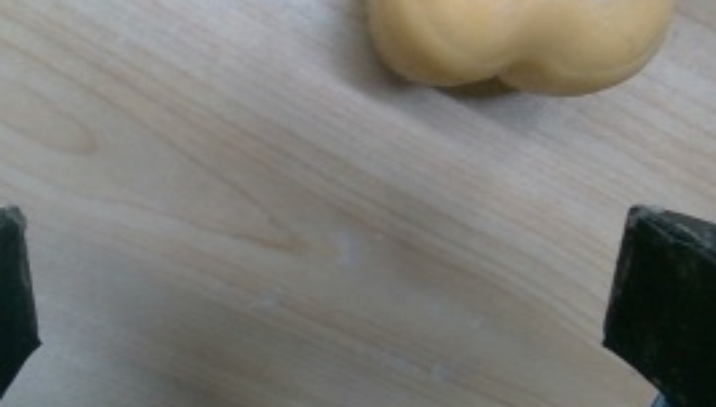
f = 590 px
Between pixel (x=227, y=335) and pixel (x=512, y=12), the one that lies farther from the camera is pixel (x=227, y=335).
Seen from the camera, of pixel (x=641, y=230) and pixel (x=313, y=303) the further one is pixel (x=313, y=303).
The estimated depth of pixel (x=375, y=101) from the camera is 13.1 cm.
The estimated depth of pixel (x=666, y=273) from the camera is 8.3 cm.
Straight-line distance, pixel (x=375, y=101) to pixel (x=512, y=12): 4.1 cm.
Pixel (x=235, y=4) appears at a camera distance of 12.2 cm.
